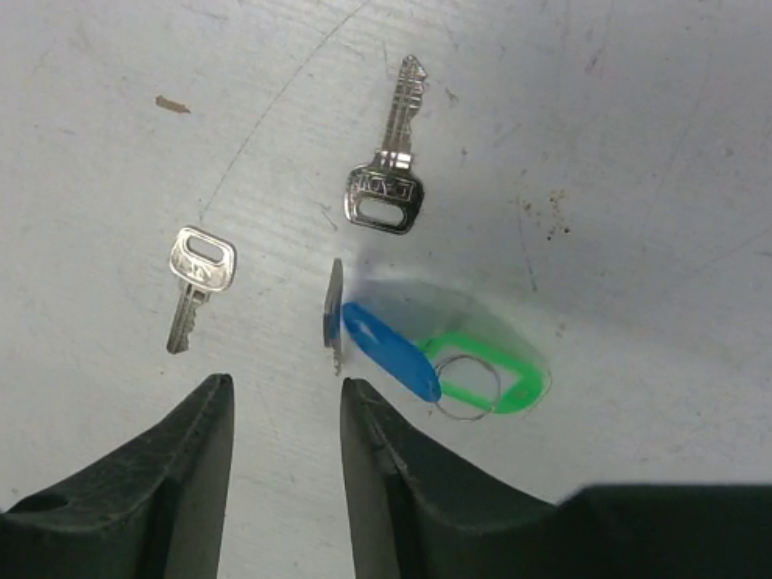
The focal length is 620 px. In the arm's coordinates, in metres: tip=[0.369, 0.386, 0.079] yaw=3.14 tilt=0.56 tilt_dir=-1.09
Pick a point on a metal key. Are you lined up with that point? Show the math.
Metal key: at (386, 181)
Going straight down, the gripper lands at: (346, 294)
Error right in the image ≈ 0.012 m
Error up in the image ≈ 0.039 m
Image right, in the arm's axes = (cos(yaw), sin(yaw)) = (cos(3.14), sin(3.14)) = (-1.000, 0.002)
Image up, in the arm's axes = (-sin(yaw), cos(yaw)) = (-0.002, -1.000)
Move = error right × image right + error up × image up = 0.012 × (-1.000, 0.002) + 0.039 × (-0.002, -1.000) = (-0.012, -0.039) m
Target = tip + move = (0.369, 0.386) + (-0.012, -0.039) = (0.357, 0.347) m
Distance to move = √((-0.012)² + (-0.039)²) = 0.041 m
Lined up (within 0.02 m)? 0.041 ≥ 0.02, so no
